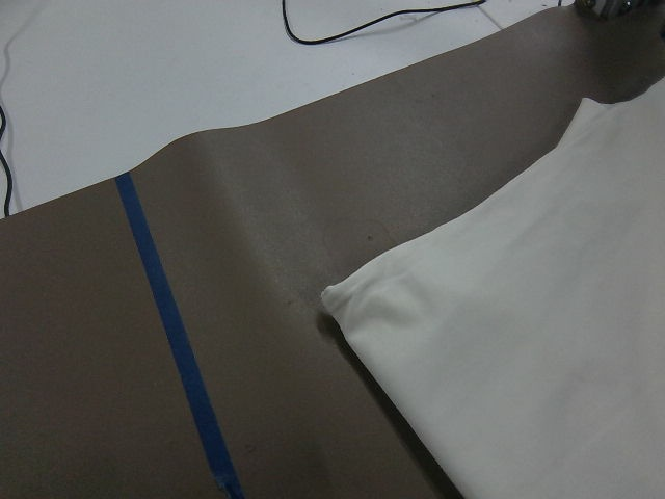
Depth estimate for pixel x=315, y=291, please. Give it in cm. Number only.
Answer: 27.1
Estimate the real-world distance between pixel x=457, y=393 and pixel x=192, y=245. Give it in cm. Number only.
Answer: 17.0
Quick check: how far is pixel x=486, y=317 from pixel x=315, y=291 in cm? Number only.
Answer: 9.4
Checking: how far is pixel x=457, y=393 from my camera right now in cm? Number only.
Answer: 24.0
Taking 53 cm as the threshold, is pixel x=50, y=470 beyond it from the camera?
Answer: No.
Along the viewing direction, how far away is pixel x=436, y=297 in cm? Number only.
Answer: 26.6
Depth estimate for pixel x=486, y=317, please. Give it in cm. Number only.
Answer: 26.0
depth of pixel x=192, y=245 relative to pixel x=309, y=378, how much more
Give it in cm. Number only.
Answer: 4.0
